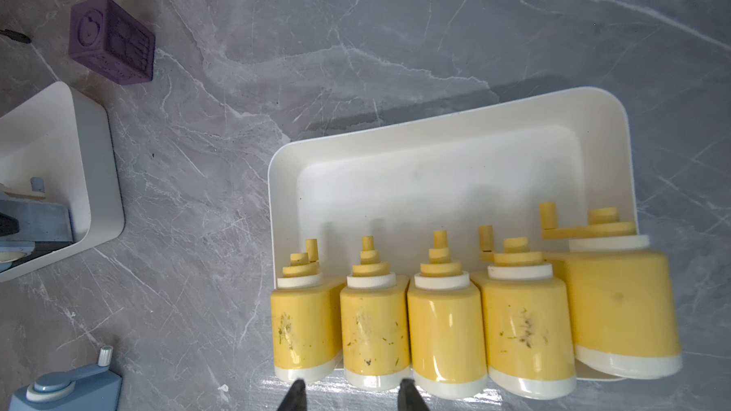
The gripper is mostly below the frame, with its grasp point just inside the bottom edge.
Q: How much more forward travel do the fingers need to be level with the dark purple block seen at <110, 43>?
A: about 11.6 inches
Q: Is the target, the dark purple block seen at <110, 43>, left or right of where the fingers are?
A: left
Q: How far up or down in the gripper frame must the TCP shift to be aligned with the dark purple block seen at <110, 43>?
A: 5.2 inches up
